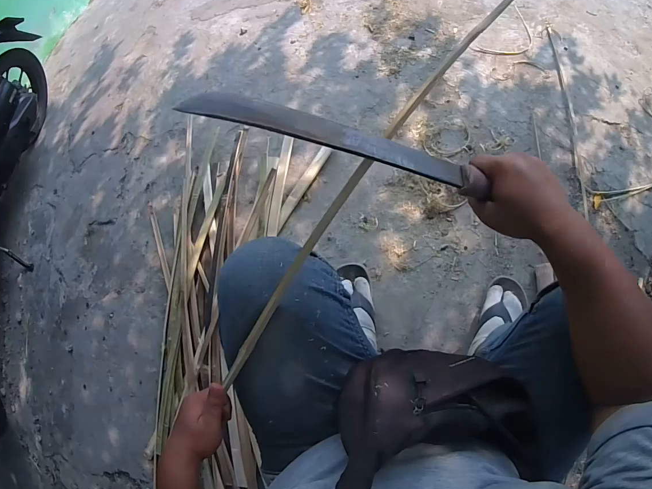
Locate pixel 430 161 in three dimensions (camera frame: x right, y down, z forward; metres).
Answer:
(0.102, -0.082, 0.331)

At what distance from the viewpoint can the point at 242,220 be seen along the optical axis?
856 millimetres

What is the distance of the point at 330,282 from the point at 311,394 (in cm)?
13.7

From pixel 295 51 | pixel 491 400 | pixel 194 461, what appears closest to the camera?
pixel 491 400

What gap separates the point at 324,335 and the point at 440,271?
17.85 inches

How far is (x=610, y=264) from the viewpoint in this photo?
0.26 metres

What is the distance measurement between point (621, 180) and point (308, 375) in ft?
3.16

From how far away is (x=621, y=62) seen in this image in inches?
31.86

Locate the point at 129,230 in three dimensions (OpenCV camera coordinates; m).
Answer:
(-0.565, -0.035, 0.889)

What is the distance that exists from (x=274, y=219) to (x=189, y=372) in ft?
1.34

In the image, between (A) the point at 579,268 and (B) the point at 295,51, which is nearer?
(A) the point at 579,268

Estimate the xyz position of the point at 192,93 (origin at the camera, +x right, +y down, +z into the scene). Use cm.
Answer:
(-45.1, -47.6, 101.1)

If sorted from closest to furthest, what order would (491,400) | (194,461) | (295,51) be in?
(491,400)
(194,461)
(295,51)

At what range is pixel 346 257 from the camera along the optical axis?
797 millimetres

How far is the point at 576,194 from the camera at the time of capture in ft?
2.45

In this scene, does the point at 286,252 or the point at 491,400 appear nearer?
the point at 491,400

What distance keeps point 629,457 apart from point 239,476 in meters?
0.77

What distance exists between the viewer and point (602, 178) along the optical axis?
732mm

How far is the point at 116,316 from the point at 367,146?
831 mm

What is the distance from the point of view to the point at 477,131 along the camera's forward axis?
32.95 inches

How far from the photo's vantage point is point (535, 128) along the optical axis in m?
0.80

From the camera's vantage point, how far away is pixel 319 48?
1.00 m
